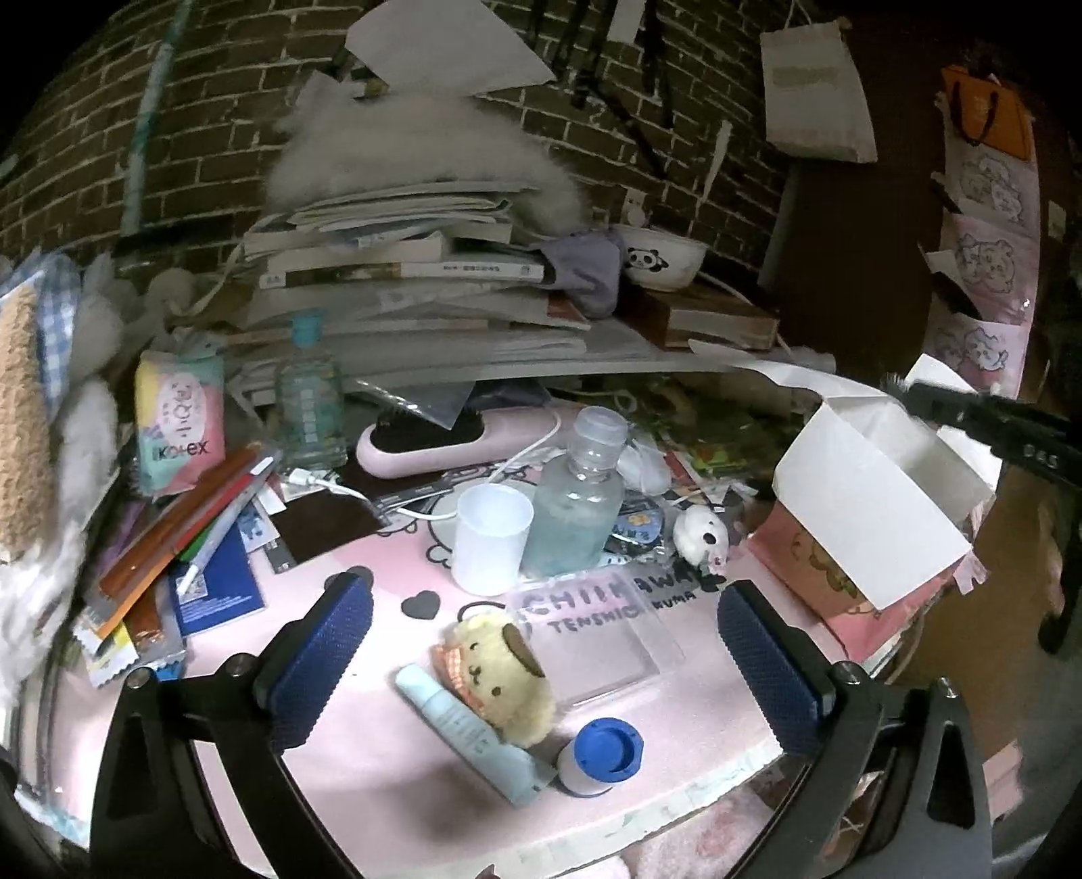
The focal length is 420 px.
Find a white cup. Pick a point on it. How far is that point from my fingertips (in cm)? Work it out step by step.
Where the fingertips would meet: pixel (538, 569), depth ≈ 13.1 cm
White cup: pixel (491, 527), depth ≈ 20.1 cm
Forward = object depth − fingertip depth = 20.1 − 13.1 = 7.0 cm
Right of the fingertips ≈ -2.3 cm
Down from the fingertips ≈ -0.2 cm
Total distance = √(forward² + right² + down²) = √(7.0² + (-2.3)² + (-0.2)²) = 7.4 cm
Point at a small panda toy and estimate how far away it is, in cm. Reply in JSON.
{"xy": [703, 529], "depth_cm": 26.3}
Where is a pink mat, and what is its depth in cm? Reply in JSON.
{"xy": [378, 729], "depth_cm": 14.5}
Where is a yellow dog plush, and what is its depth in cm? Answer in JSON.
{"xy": [496, 665], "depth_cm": 16.4}
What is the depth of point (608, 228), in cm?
38.5
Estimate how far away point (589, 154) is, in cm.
52.8
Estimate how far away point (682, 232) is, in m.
0.655
